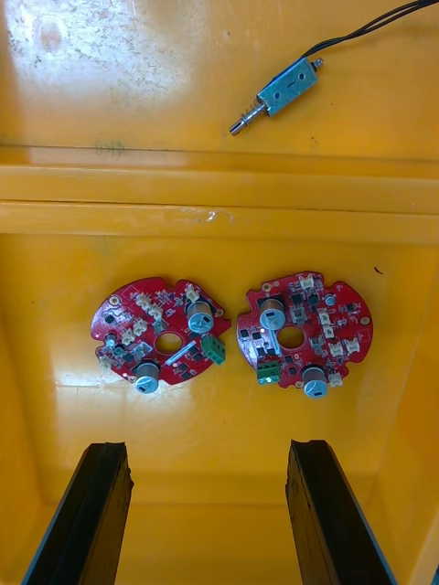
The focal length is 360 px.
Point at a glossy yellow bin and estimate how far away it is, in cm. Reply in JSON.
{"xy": [110, 144], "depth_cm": 21.0}
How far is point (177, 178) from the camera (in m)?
0.155
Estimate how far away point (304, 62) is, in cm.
18.1
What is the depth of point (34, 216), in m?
0.161
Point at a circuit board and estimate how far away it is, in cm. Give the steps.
Position in the image: (333, 327)
Endpoints: (237, 329), (372, 329)
Apparent size = 372 - 237 = 135 px
Physical size ≈ 9.1 cm
Depth = focal length * physical size / apparent size = 360 * 9.1 / 135 = 24.3 cm
